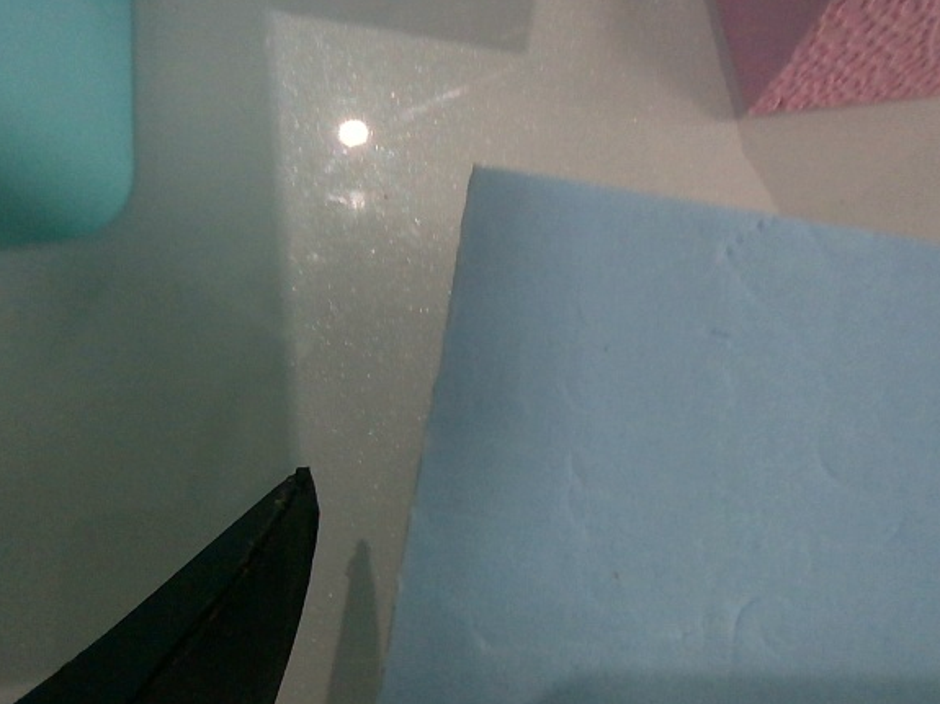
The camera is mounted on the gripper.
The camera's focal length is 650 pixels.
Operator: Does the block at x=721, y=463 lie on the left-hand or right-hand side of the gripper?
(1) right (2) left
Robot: (1) right
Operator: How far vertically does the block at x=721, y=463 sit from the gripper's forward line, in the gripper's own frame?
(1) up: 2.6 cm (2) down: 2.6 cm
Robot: (1) up: 2.6 cm
